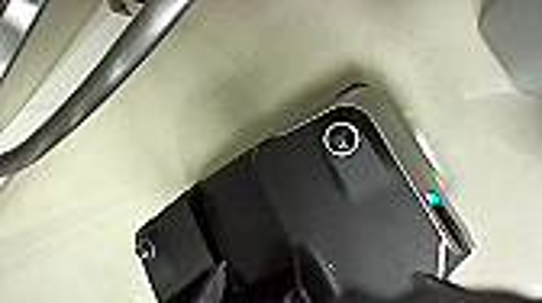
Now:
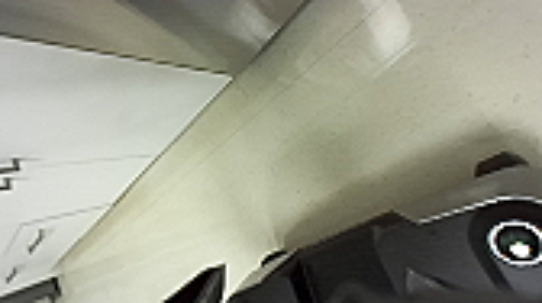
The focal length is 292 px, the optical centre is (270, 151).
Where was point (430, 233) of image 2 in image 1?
[288, 144]
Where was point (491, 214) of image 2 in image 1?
[326, 121]
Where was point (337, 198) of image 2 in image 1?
[238, 136]
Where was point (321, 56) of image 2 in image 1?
[216, 0]
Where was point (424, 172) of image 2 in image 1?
[306, 107]
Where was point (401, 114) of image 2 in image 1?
[287, 56]
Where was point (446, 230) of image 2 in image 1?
[299, 139]
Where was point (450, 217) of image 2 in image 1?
[301, 128]
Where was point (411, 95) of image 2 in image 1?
[294, 38]
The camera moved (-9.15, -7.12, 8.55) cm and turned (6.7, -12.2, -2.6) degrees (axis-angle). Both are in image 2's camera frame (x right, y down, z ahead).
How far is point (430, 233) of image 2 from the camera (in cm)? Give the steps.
In image 1: (288, 144)
Lens distortion: small
With the camera's turn undone = (288, 144) rotated by (-6.7, 12.2, 2.6) degrees = (352, 181)
Parallax in x = 352 - 430 = -78 px
Pixels from centre = 352 - 270 = 82 px
Depth = (focal length · move right - pixels from centre · move ahead) / parallax = (292 · (-9.15) - 82 · 8.55) / (-78) = (-2671.8 - 701.1) / (-78) = -3372.9 / (-78) = 43.2 cm
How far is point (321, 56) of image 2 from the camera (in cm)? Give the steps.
In image 1: (216, 0)
Lens distortion: small
With the camera's turn undone = (216, 0) rotated by (-6.7, 12.2, 2.6) degrees = (286, 42)
Parallax in x = 286 - 321 = -35 px
Pixels from centre = 286 - 270 = 16 px
Depth = (focal length · move right - pixels from centre · move ahead) / parallax = (292 · (-9.15) - 16 · 8.55) / (-35) = (-2671.8 - 136.8) / (-35) = -2808.6 / (-35) = 80.2 cm
